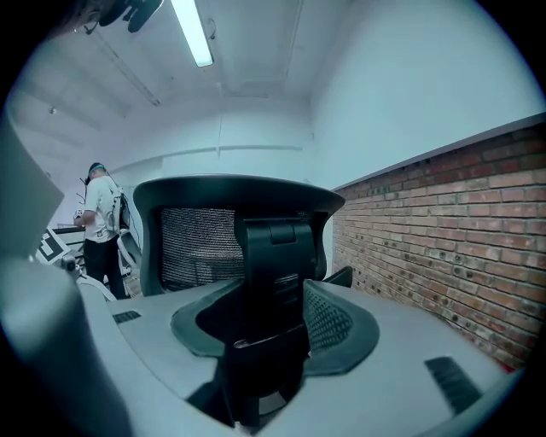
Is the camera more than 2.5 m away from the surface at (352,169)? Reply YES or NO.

NO.

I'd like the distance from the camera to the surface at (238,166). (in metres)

That's 1.75 m.

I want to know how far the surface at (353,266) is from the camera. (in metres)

1.20 m or so.

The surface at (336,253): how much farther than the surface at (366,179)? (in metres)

It's 0.56 m farther away.

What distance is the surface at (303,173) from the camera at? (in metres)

1.82 m.

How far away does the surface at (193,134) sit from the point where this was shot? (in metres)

1.65 m from the camera.

